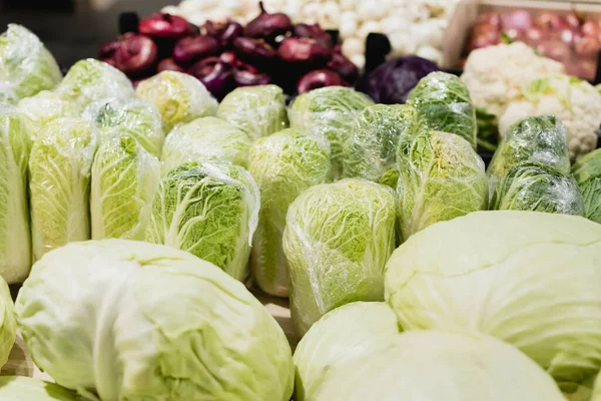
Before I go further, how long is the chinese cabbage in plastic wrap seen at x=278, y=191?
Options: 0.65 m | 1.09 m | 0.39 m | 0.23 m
0.23 m
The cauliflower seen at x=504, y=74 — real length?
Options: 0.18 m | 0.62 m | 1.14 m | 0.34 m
0.18 m
